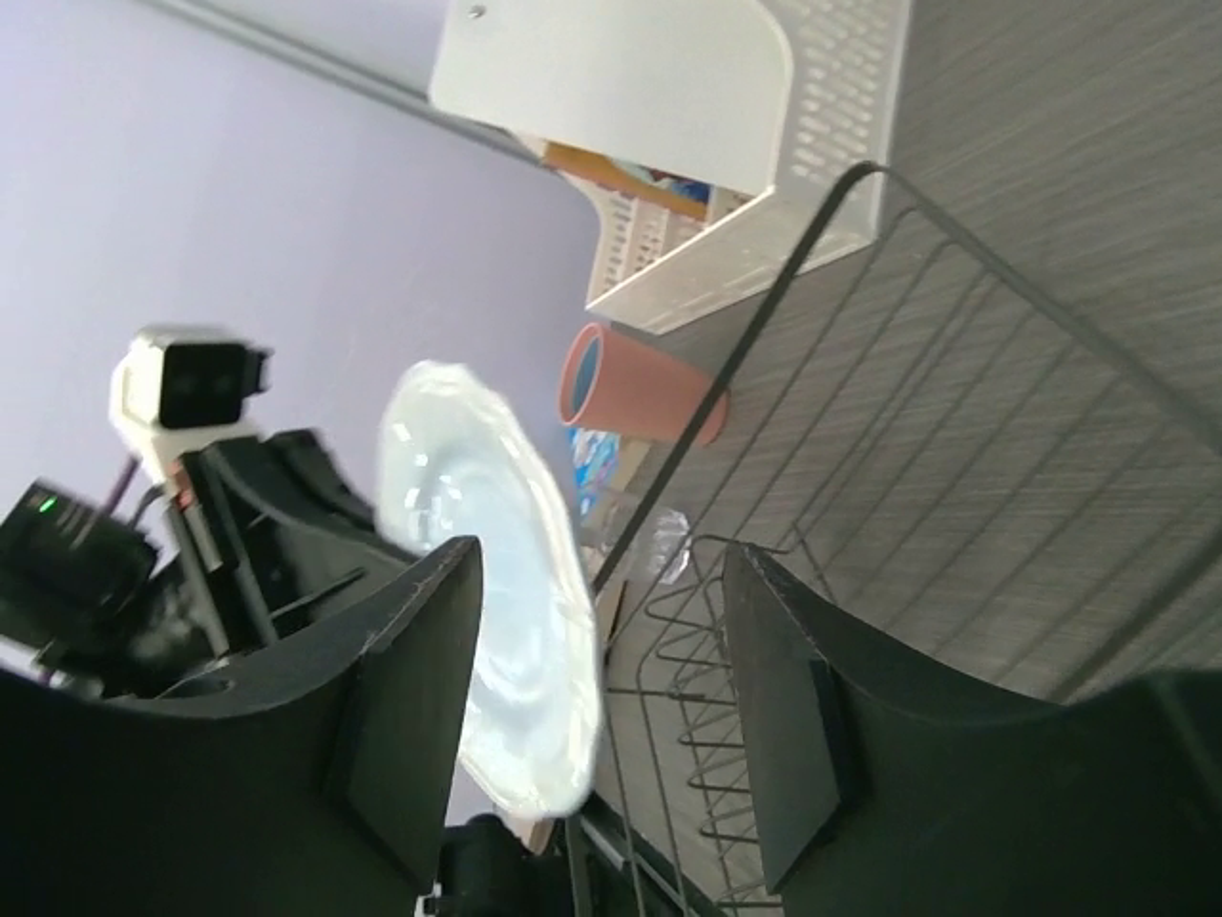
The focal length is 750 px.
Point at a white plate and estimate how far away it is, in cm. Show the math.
Location: (461, 469)
Endpoints: (418, 364), (574, 807)
Size in the image = sqrt((574 - 418)**2 + (807 - 364)**2) = 470 px
Real size ~ 13.9 cm
Depth = focal length * real size / size in the image = 750 * 13.9 / 470 = 22.2 cm
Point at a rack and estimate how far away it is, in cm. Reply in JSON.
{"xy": [944, 447], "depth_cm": 41.3}
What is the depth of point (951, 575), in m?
0.39
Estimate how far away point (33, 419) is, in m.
0.73
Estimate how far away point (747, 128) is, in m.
0.51
